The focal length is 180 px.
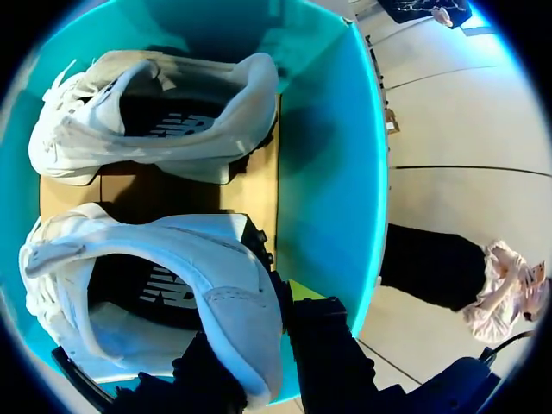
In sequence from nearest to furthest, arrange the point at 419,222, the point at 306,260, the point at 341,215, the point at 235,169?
the point at 341,215 → the point at 306,260 → the point at 235,169 → the point at 419,222

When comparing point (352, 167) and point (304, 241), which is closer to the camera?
point (352, 167)

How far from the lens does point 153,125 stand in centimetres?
11.7

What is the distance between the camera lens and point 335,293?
0.115 m

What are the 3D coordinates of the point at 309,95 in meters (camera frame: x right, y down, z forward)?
(0.031, -0.105, 0.139)

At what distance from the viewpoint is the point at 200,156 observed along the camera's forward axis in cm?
10.7

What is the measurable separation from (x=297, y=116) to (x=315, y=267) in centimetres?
14.2

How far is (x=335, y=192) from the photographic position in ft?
0.390

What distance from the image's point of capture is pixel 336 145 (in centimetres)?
11.5

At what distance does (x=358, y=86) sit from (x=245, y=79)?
0.235 feet

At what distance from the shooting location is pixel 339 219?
0.116m

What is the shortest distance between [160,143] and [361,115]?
0.389 feet

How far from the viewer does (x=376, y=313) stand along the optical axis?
1.110m

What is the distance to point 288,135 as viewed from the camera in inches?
7.12

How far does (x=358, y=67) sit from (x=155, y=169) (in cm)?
20.0

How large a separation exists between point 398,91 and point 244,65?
5.710 ft

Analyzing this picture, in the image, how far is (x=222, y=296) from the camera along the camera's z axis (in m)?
0.060

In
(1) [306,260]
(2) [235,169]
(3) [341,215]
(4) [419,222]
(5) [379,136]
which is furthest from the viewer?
(4) [419,222]

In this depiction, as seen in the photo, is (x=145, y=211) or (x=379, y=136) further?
(x=145, y=211)

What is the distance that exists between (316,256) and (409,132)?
1467 millimetres

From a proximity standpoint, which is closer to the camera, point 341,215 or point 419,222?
point 341,215

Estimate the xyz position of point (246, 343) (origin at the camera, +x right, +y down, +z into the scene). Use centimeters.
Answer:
(-1.0, 4.5, 5.0)

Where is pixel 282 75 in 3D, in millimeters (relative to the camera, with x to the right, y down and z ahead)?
(9, -146, 156)
